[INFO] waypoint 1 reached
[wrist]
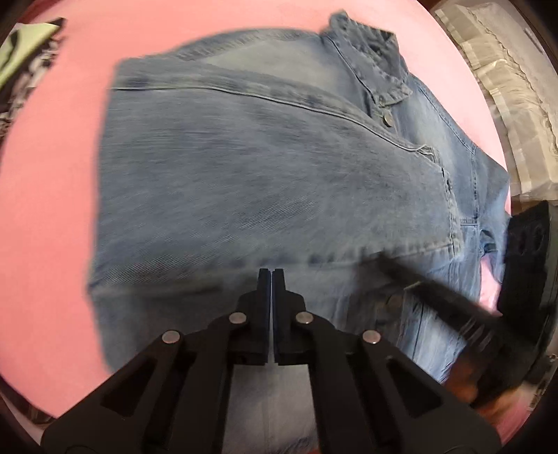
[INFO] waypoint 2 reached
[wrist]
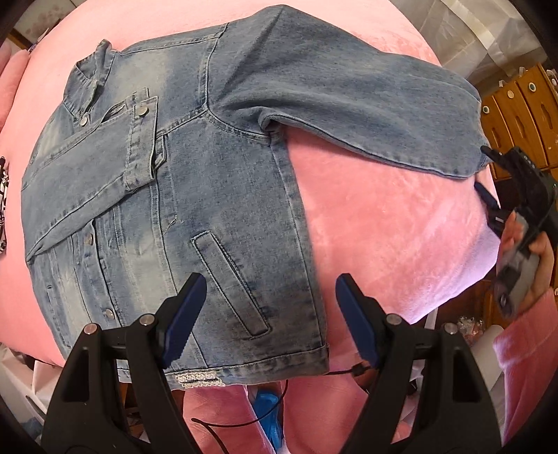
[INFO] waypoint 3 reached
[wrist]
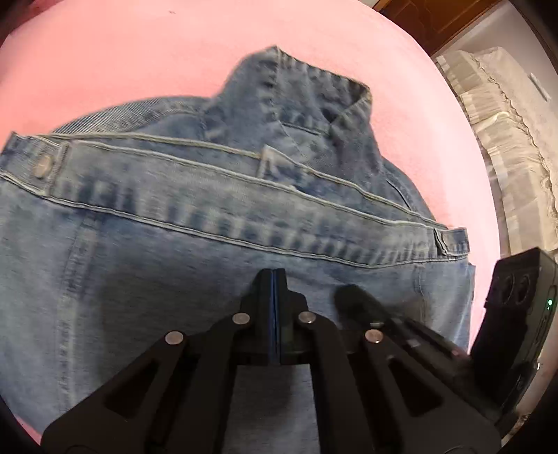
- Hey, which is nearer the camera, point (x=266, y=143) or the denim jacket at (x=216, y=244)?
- Of point (x=266, y=143) and the denim jacket at (x=216, y=244), the lower depth value goes to the denim jacket at (x=216, y=244).
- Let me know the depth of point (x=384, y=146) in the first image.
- The camera sees point (x=384, y=146) in the first image at a depth of 217 millimetres.
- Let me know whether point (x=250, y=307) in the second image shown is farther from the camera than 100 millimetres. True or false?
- true
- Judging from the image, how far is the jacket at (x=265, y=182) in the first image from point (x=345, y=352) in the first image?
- The jacket at (x=265, y=182) in the first image and point (x=345, y=352) in the first image sit about 139 millimetres from each other.
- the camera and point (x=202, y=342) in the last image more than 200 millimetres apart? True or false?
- false
